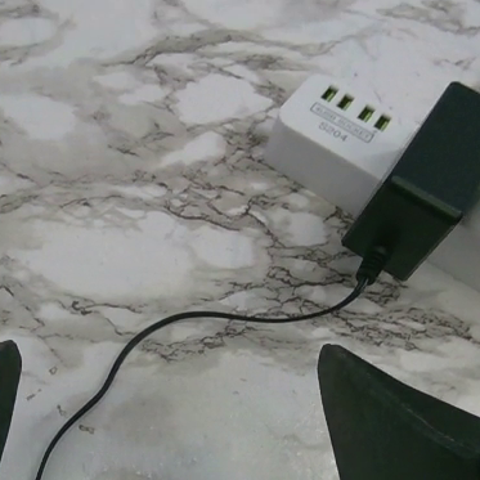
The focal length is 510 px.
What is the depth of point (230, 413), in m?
0.209
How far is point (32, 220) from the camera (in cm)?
24.2
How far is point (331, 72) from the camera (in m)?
0.319
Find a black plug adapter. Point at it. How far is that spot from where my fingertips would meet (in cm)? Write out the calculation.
Where the fingertips would meet: pixel (167, 357), depth ≈ 14.9 cm
Black plug adapter: pixel (427, 191), depth ≈ 18.1 cm
Ahead = object depth − fingertip depth = 18.1 − 14.9 = 3.2 cm
Right of the fingertips ≈ 9.2 cm
Down from the fingertips ≈ -5.6 cm
Total distance = √(ahead² + right² + down²) = √(3.2² + 9.2² + (-5.6)²) = 11.2 cm
